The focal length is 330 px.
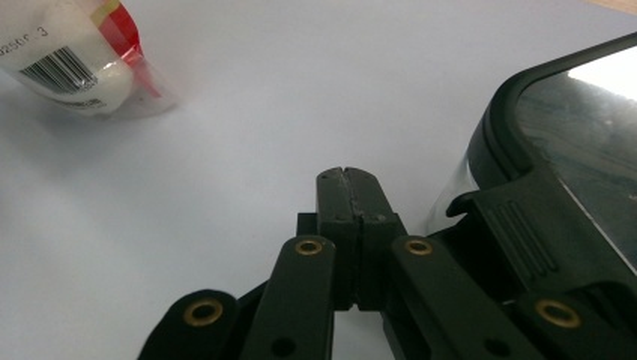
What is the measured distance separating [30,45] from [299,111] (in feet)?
0.41

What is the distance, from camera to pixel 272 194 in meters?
0.17

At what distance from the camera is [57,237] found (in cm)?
17.1

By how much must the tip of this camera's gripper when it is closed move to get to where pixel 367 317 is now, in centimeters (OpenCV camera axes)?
(1.2, 5.2, 2.6)

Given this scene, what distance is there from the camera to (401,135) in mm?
175

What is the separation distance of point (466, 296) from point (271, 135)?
0.14 metres

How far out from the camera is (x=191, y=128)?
19.3cm

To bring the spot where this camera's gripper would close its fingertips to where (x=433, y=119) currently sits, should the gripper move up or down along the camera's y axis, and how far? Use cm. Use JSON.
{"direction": "up", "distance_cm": 3.9}

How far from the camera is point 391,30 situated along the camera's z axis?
8.27 inches

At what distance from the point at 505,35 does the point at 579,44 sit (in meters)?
0.04

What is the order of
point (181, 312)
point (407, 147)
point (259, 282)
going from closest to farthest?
point (181, 312) < point (259, 282) < point (407, 147)

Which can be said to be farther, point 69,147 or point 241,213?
point 69,147

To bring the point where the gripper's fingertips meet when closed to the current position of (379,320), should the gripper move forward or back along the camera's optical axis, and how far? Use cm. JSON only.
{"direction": "forward", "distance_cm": 2.5}

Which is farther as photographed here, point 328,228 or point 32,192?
point 32,192

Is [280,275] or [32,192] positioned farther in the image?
[32,192]

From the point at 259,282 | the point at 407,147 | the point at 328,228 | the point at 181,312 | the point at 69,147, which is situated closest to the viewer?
the point at 181,312

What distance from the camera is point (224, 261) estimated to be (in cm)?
15.5

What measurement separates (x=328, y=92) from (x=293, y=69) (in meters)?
0.03

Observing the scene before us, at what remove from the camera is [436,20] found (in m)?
0.21

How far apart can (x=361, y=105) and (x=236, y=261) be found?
0.354 ft

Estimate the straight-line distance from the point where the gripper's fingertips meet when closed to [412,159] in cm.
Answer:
7.0

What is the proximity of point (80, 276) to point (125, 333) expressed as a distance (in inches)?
1.57

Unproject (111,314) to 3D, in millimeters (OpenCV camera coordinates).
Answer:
(-95, 63, 150)

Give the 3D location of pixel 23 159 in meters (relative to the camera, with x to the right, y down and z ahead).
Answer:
(-0.178, -0.012, 0.196)

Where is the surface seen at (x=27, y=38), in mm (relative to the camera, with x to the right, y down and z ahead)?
(-125, -61, 140)

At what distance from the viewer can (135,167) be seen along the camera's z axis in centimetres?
18.5

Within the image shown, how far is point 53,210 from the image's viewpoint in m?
0.18
